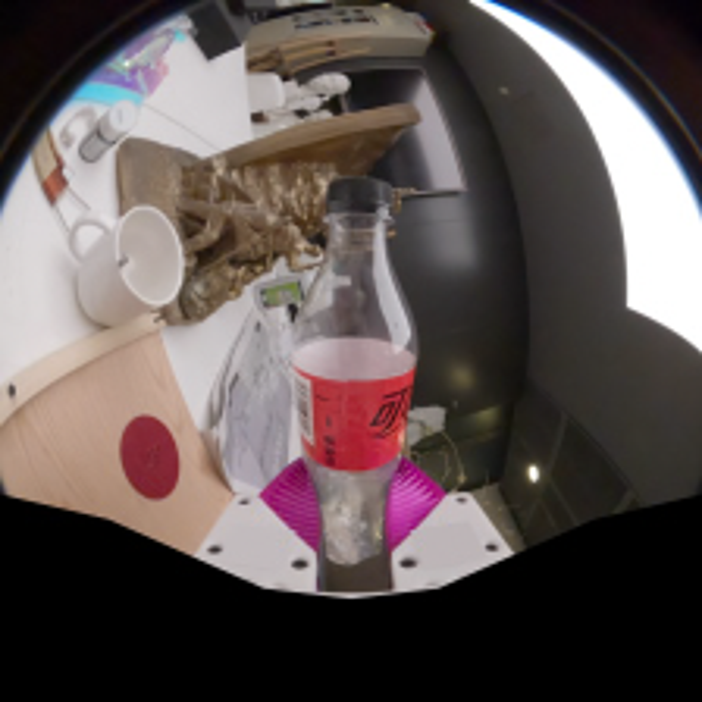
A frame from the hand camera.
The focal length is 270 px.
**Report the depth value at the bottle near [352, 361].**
about 0.09m

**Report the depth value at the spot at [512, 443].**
about 3.20m

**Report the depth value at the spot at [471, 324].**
about 2.46m

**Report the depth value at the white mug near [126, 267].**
about 0.20m

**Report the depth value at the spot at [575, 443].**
about 1.77m

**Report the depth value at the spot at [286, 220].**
about 0.31m

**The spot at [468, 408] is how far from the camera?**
about 2.81m

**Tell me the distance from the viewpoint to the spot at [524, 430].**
about 2.83m

